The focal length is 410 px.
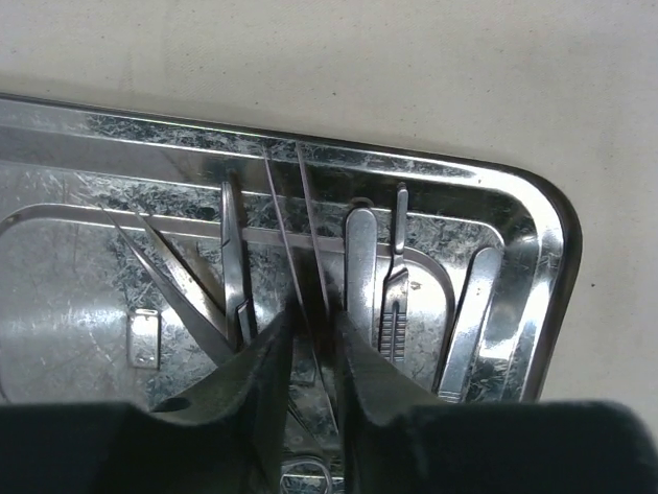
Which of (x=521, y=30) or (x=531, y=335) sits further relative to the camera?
(x=531, y=335)

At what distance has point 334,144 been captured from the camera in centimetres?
13.5

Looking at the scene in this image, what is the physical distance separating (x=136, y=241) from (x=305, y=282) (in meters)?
0.062

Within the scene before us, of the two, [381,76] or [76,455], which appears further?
[381,76]

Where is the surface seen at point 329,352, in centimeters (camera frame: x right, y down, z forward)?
(0.0, 4.0, 15.5)

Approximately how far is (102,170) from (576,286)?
17.7 cm

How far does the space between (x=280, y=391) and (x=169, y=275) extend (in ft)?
0.250

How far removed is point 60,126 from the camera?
0.437 ft

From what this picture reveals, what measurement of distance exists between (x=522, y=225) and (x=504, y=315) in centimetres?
3.6

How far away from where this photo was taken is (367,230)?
144 mm

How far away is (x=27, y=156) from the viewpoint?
13.6 cm

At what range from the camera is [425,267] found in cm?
14.9

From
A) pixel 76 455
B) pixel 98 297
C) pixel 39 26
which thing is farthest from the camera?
pixel 98 297

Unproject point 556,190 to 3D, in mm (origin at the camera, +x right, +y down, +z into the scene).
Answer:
(80, -20, 140)

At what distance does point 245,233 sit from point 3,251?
0.086 meters

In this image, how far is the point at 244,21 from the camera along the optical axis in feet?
0.418

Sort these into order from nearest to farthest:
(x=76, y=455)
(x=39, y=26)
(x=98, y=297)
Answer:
(x=76, y=455)
(x=39, y=26)
(x=98, y=297)

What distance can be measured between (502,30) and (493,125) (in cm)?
3.0

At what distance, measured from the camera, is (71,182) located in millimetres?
139

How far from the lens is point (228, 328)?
0.503ft

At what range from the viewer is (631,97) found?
136 mm

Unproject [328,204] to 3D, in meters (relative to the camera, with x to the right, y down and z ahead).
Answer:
(0.000, -0.015, 0.142)

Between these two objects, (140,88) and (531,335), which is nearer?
(140,88)
